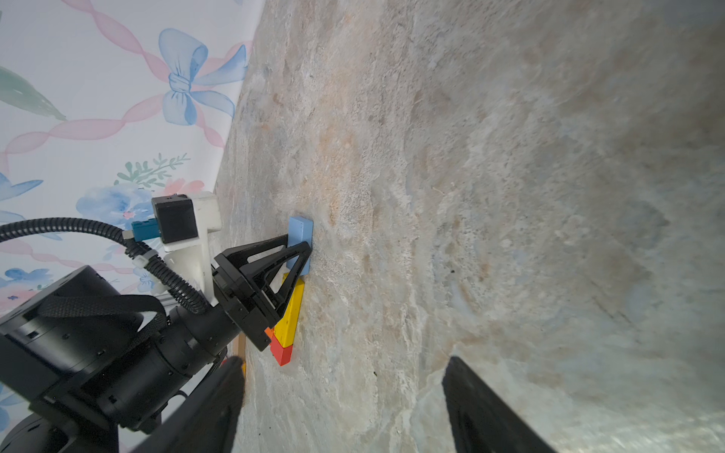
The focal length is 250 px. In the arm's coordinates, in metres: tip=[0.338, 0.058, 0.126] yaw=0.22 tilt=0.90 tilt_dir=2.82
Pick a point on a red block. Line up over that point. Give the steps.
Red block: at (283, 353)
Spot straight below the gripper: (472, 300)
Error right in the image ≈ -0.232 m
Error up in the image ≈ -0.120 m
Image right, in the arm's axes = (cos(yaw), sin(yaw)) = (cos(0.22), sin(0.22)) = (0.976, 0.218)
Image up, in the arm's axes = (-sin(yaw), cos(yaw)) = (-0.218, 0.976)
Move = error right × image right + error up × image up = -0.232 × (0.976, 0.218) + (-0.120) × (-0.218, 0.976) = (-0.200, -0.168) m
Goal = tip + move = (0.338, 0.058) + (-0.200, -0.168) = (0.138, -0.110) m
Distance to move = √((-0.200)² + (-0.168)²) = 0.261 m
Lined up to begin with (within 0.02 m)? 0.261 ≥ 0.02, so no
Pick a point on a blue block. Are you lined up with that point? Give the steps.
Blue block: at (300, 225)
Spot straight below the gripper: (472, 300)
Error right in the image ≈ -0.191 m
Error up in the image ≈ 0.041 m
Image right, in the arm's axes = (cos(yaw), sin(yaw)) = (cos(0.22), sin(0.22)) = (0.976, 0.218)
Image up, in the arm's axes = (-sin(yaw), cos(yaw)) = (-0.218, 0.976)
Move = error right × image right + error up × image up = -0.191 × (0.976, 0.218) + 0.041 × (-0.218, 0.976) = (-0.195, -0.002) m
Goal = tip + move = (0.338, 0.058) + (-0.195, -0.002) = (0.143, 0.056) m
Distance to move = √((-0.195)² + (-0.002)²) = 0.195 m
Lined up (within 0.02 m)? 0.195 ≥ 0.02, so no
